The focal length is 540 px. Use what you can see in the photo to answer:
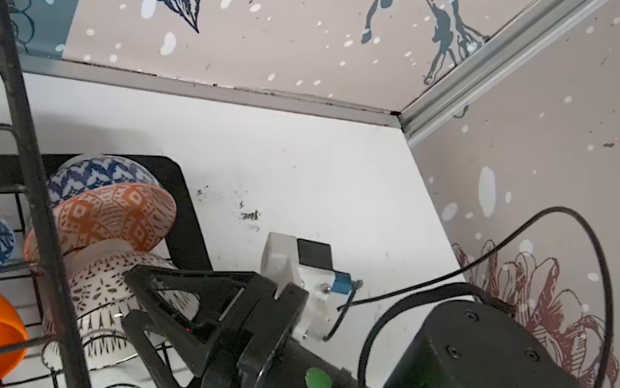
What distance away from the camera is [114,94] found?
0.53m

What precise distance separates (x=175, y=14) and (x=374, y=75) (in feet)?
1.08

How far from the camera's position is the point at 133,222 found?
0.40 meters

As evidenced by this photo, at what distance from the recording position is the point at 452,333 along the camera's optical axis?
9.97 inches

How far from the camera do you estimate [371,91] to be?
83.1 centimetres

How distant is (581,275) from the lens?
75.7 centimetres

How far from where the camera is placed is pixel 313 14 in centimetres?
64.8

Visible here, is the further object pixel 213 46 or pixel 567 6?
pixel 567 6

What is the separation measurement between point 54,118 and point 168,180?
132 millimetres

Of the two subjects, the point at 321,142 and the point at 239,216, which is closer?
the point at 239,216

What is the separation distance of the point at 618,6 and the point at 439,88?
0.23 m

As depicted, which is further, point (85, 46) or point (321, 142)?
point (321, 142)

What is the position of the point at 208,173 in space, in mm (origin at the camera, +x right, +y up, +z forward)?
(-113, 21, 569)

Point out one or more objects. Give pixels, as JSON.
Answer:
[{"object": "white lattice bowl", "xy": [93, 309]}]

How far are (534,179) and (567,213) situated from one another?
0.06 metres

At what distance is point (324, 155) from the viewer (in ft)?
2.35

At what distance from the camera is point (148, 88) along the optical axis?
586mm

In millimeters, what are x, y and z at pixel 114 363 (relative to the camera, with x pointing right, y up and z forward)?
(-154, -124, 397)
